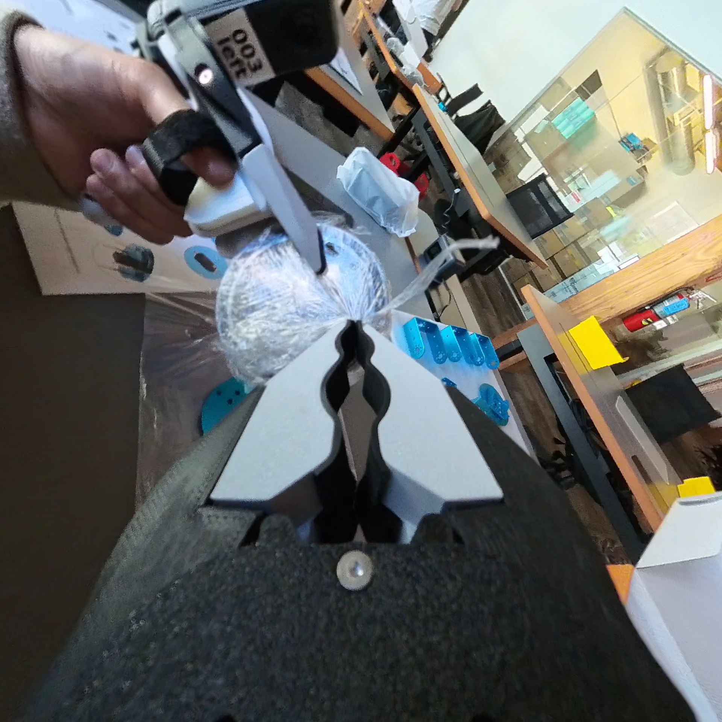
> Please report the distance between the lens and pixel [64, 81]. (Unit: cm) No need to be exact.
15 cm or so.
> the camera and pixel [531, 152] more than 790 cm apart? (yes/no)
no
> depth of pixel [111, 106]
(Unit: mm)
I'd estimate 158 mm.
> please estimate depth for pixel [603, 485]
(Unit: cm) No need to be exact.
100 cm or so.
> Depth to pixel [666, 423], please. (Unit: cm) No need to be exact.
The depth is 172 cm.
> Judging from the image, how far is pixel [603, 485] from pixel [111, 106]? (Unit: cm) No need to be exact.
I get 137 cm.
